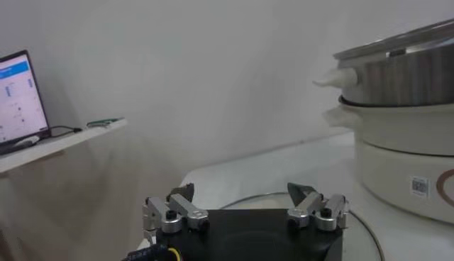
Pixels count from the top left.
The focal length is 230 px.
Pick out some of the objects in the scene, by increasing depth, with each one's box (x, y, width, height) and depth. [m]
white electric steamer pot: [314, 19, 140, 204], 0.257 m
white wall shelf: [0, 119, 128, 54], 0.404 m
laptop: [0, 50, 50, 105], 0.656 m

